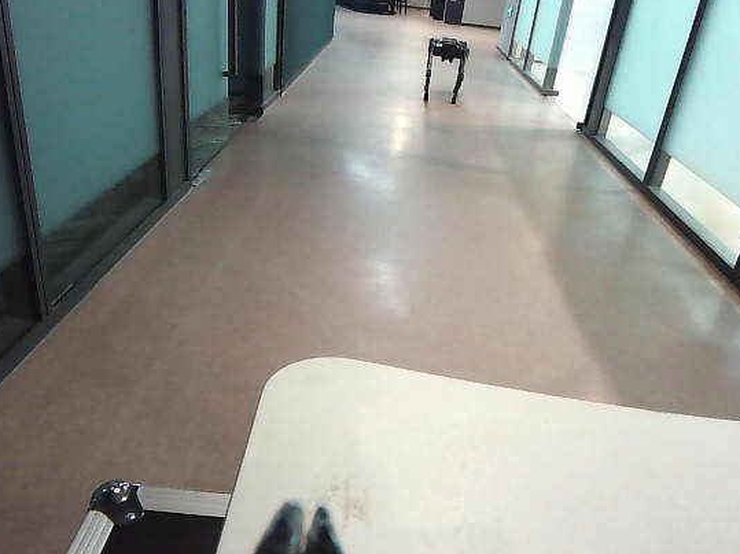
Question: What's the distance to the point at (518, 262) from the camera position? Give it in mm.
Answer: 2448 mm

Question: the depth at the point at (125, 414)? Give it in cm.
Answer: 146.5 cm

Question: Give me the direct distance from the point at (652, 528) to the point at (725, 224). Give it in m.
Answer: 2.712 m

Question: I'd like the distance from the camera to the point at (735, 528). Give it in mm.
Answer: 331 mm

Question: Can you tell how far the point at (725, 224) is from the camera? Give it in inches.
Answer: 104.4 in

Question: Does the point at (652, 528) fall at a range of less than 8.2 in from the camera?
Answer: No

